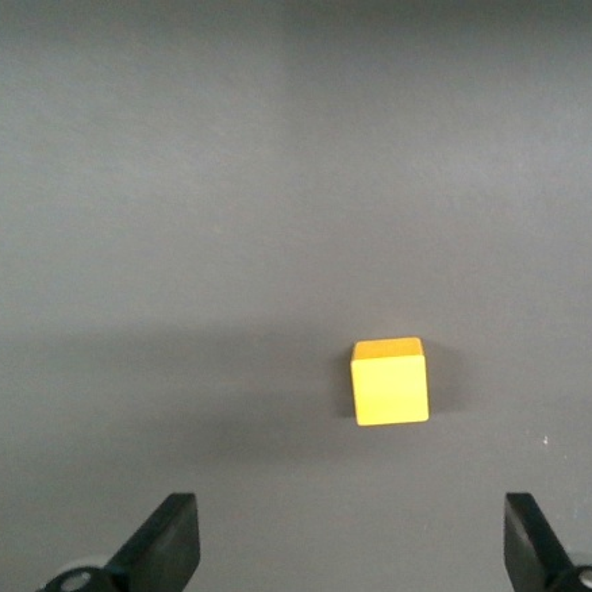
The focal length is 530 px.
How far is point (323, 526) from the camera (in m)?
0.447
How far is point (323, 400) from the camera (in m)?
0.421
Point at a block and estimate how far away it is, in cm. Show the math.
Location: (388, 368)
Edge pixels: (353, 384), (426, 379)
Apparent span = √((426 − 353)² + (384 − 379)²) = 73 px
Real span ≈ 5.0 cm
Depth = focal length × real span / apparent span = 530 × 5.0 / 73 = 36.3 cm
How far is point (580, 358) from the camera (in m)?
0.412
